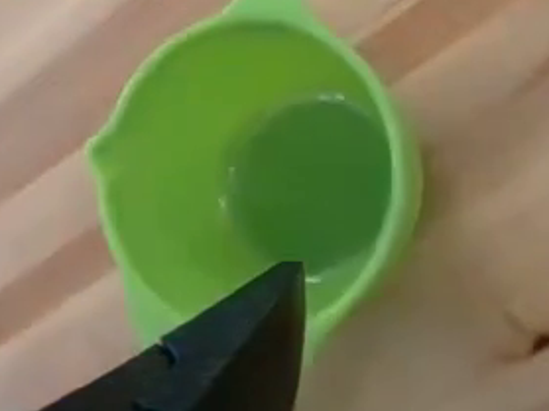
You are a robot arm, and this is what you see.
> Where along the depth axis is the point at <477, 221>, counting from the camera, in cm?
17.9
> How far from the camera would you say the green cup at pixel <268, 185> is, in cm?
20.4
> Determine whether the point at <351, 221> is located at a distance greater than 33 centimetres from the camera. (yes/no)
no
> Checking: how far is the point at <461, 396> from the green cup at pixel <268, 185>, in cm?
8.6
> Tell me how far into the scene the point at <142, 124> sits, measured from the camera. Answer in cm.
17.3
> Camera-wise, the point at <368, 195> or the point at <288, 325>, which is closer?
point at <288, 325>
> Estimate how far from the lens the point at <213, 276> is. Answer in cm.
19.1
